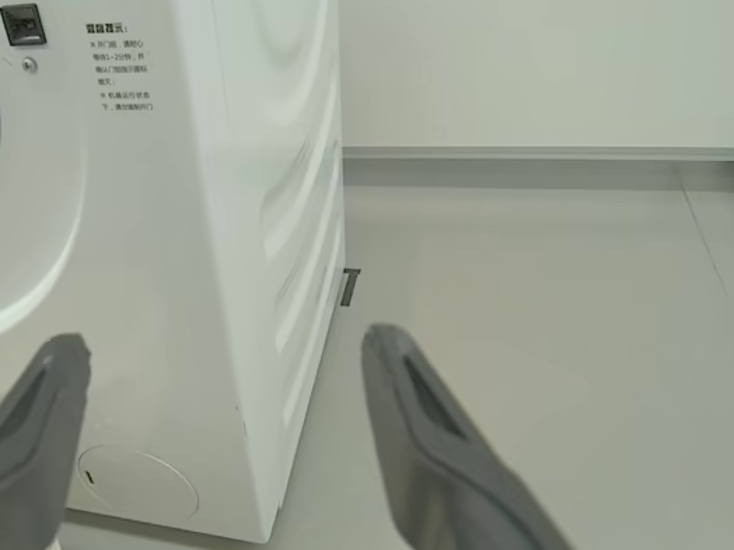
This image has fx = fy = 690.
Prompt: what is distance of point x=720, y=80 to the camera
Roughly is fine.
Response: Close to 96 centimeters.

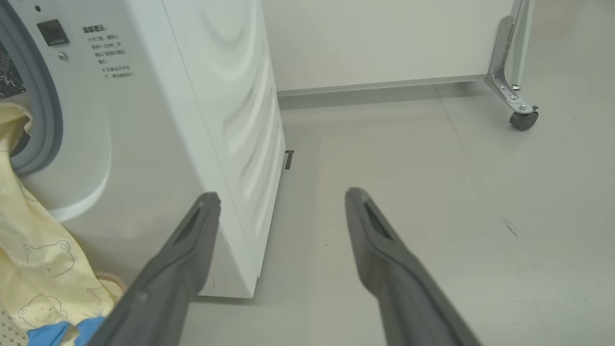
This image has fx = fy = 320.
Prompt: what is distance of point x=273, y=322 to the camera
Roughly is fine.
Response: Close to 53 centimeters.

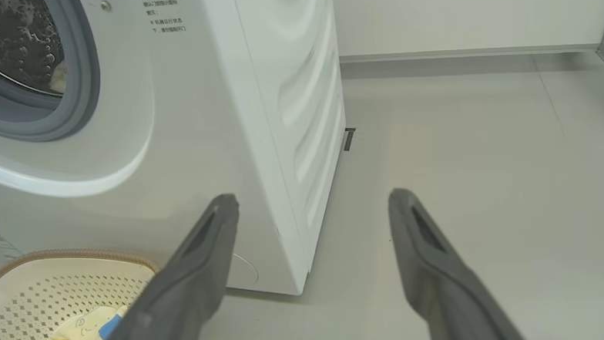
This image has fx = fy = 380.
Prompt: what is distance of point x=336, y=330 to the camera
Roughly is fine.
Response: Close to 54 centimeters.

